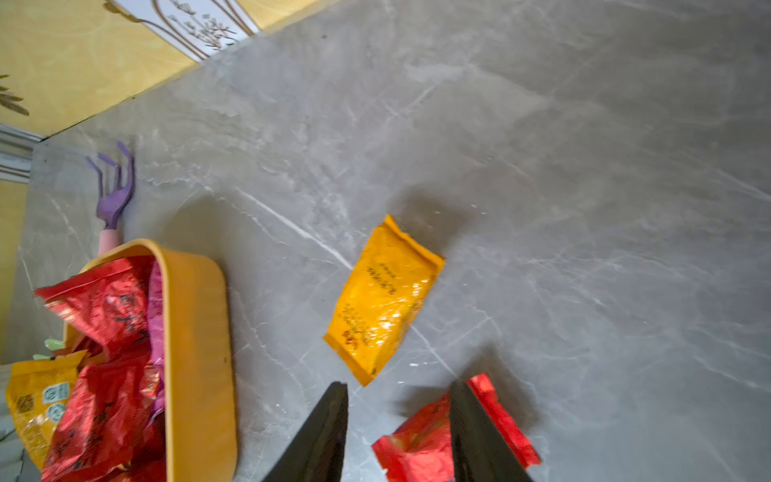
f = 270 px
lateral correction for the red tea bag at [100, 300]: left
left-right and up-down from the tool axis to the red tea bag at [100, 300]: left by 24.3 cm, down by 5.2 cm
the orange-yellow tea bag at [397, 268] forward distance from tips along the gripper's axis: 10.0 cm
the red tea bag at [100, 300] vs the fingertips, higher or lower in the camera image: higher
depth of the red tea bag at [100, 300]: 22.4 cm
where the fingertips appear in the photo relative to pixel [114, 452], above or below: above
